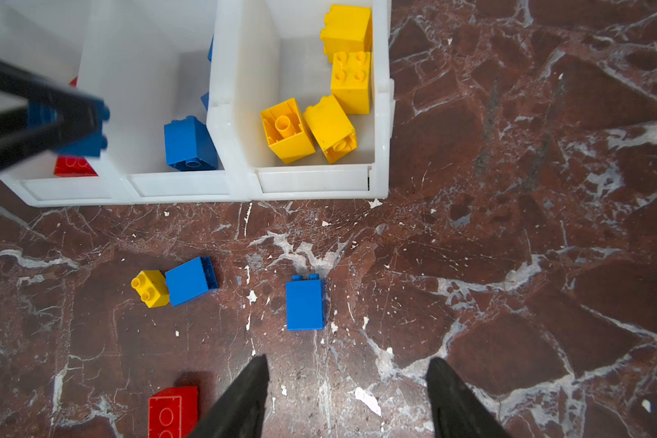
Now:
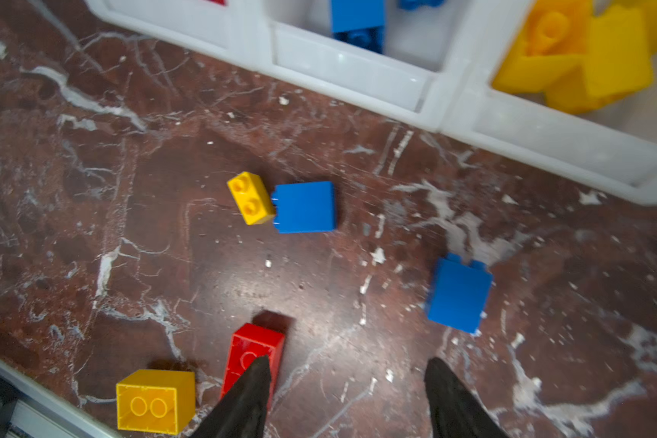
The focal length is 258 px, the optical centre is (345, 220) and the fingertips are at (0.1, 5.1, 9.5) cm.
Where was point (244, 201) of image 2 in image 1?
[143, 291]
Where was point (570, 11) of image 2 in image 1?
[288, 112]
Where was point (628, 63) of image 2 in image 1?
[339, 124]
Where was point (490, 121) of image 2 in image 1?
[269, 185]
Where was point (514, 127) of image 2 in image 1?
[283, 184]
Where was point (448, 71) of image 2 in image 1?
[227, 168]
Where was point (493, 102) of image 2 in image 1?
[262, 175]
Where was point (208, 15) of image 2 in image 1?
[92, 184]
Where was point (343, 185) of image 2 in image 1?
[216, 255]
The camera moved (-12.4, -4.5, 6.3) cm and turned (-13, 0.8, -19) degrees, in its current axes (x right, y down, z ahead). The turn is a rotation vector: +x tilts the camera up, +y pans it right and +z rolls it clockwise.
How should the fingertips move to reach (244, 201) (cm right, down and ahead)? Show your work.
Same point in image 1: (143, 291)
Lens distortion: small
With the camera's turn undone = (143, 291) rotated by (13, -0.8, 19) degrees = (136, 163)
Disparity in x = 136 - 244 = -108 px
Pixels from centre = 136 - 345 = -209 px
Depth = (focal length * move right - pixels from centre * move ahead) / disparity = (258 * (-12.4) - (-209) * 6.3) / (-108) = (-3199.2 - (-1316.7)) / (-108) = -1882.5 / (-108) = 17.4 cm
Right of the camera = (x - centre x) * depth / focal length = (244 - 345) * 17.4 / 258 = -6.8 cm
Down from the camera = (y - centre y) * depth / focal length = (201 - 220) * 17.4 / 258 = -1.3 cm
Offset = (right, down, depth) - fingertips = (-6.8, -1.3, 17.4) - (0.1, 5.1, 9.5) = (-6.9, -6.4, 7.9) cm
If I closed now, would that point be between the fingertips? no
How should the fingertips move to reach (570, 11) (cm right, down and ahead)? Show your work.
Same point in image 1: (288, 112)
Lens distortion: small
With the camera's turn undone = (288, 112) rotated by (13, -0.8, 19) degrees = (330, 19)
Disparity in x = 330 - 570 = -240 px
Pixels from centre = 330 - 345 = -15 px
Depth = (focal length * move right - pixels from centre * move ahead) / disparity = (258 * (-12.4) - (-15) * 6.3) / (-240) = (-3199.2 - (-94.5)) / (-240) = -3104.7 / (-240) = 12.9 cm
Right of the camera: about 11.3 cm
Down from the camera: about -9.7 cm
Offset = (right, down, depth) - fingertips = (11.3, -9.7, 12.9) - (0.1, 5.1, 9.5) = (11.2, -14.8, 3.4) cm
If I closed now, would that point be between the fingertips? no
